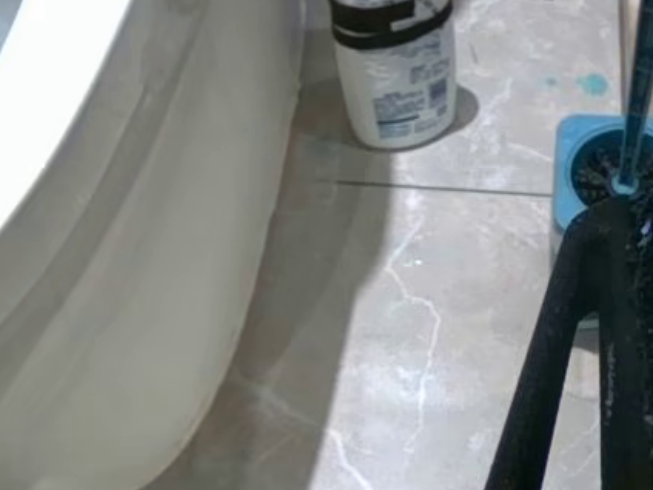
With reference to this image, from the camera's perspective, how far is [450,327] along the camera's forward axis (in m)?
0.77

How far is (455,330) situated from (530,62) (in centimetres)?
27.2

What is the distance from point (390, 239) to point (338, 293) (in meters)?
0.06

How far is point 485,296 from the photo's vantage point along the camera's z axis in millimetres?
776

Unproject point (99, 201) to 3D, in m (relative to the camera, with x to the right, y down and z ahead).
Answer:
(-0.096, -0.019, 0.471)

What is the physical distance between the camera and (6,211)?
40.4 centimetres

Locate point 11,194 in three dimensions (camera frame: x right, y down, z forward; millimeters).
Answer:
(-114, -18, 407)

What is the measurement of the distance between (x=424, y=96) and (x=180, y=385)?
290 millimetres

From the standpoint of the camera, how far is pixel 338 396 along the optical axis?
2.492ft

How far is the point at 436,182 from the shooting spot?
838 millimetres

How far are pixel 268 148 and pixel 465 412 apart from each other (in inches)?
11.65

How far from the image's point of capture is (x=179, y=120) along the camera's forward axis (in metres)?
0.64

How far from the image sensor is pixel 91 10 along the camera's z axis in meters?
0.46

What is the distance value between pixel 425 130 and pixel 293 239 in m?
0.14

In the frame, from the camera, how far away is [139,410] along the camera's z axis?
0.71m

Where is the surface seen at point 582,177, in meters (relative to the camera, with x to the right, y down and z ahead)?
(0.170, -0.045, 0.644)

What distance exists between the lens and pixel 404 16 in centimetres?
72.5
